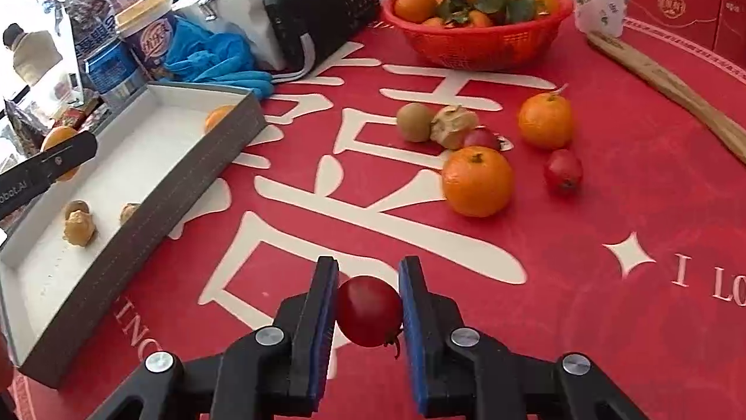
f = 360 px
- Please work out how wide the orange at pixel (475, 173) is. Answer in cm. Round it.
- roughly 4 cm
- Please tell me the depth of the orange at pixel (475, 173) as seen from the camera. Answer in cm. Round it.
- roughly 17 cm
